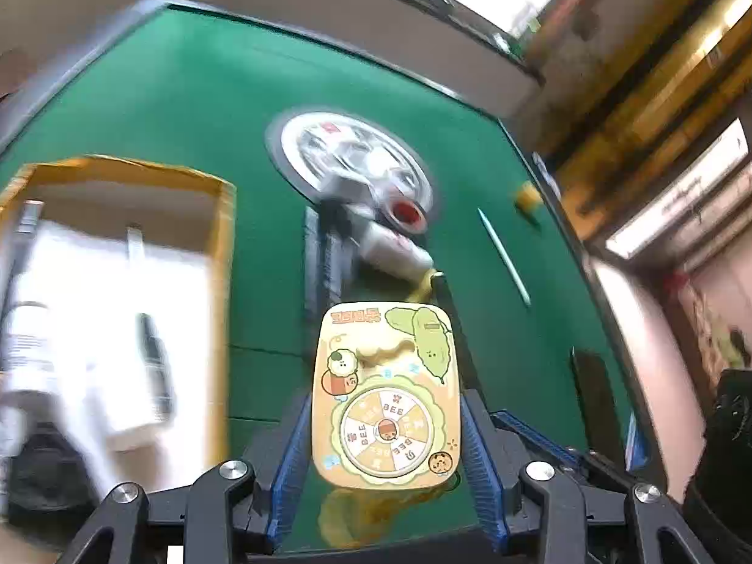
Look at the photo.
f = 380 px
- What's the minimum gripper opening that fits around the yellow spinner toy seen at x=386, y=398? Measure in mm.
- 46 millimeters
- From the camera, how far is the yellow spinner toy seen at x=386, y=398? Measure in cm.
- 11.2 centimeters
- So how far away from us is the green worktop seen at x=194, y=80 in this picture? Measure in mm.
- 384 millimeters
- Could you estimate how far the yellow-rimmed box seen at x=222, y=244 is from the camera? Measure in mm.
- 241 millimeters
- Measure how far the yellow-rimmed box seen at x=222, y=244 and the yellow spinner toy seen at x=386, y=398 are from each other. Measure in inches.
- 7.3 inches
